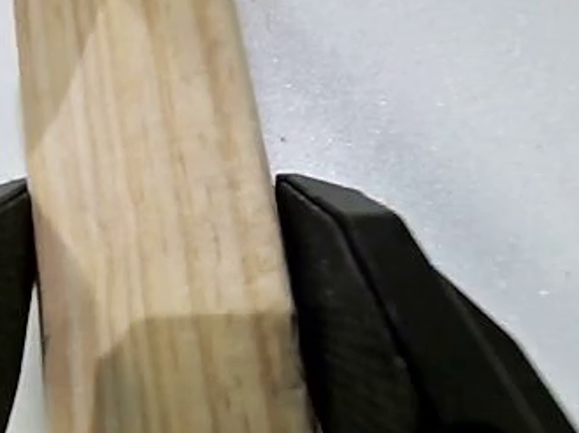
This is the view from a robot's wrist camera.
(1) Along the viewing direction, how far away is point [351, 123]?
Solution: That's 10.7 cm.
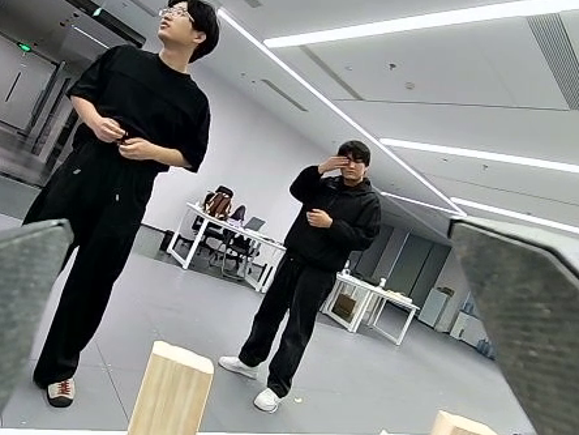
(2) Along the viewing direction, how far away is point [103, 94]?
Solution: That's 145.2 cm.
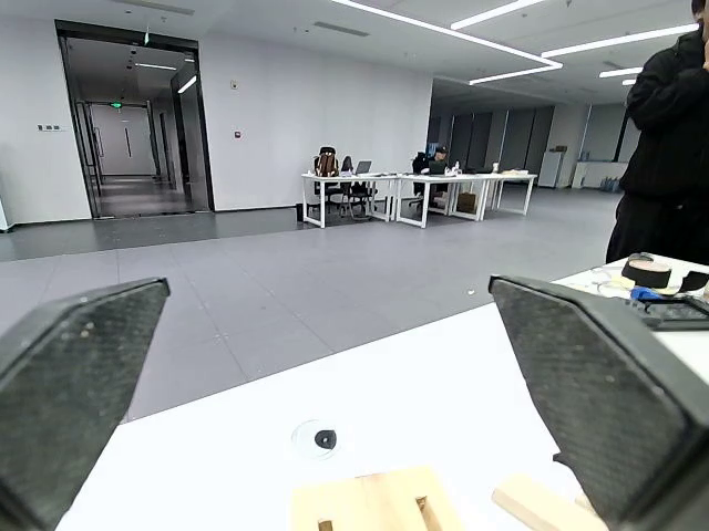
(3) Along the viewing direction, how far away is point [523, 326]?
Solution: That's 8.0 cm.
